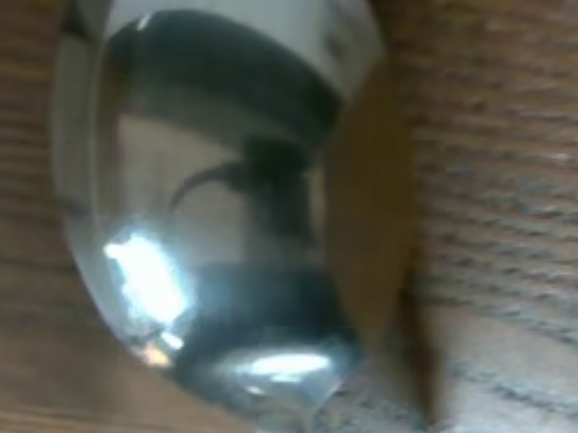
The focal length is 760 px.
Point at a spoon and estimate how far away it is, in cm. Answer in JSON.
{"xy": [231, 147], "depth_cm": 8.1}
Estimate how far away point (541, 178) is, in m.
0.098
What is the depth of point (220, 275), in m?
0.083
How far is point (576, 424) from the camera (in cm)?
10.8
